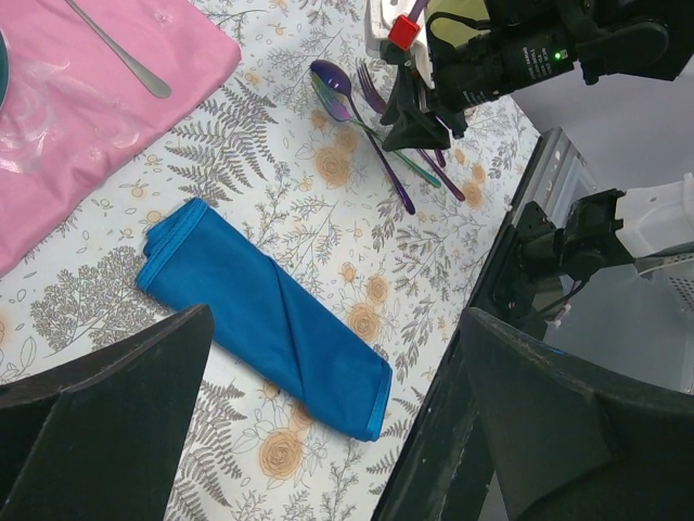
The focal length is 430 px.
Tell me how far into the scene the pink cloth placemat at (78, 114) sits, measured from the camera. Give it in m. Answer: 0.327 m
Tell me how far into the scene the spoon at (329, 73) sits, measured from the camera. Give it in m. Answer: 0.474 m
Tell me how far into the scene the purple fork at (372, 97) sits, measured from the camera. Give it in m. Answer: 0.515 m
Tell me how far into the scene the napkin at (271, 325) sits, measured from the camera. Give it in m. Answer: 0.368 m
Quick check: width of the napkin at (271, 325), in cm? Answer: 8.1 cm
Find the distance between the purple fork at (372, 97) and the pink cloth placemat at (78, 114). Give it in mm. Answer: 320 mm
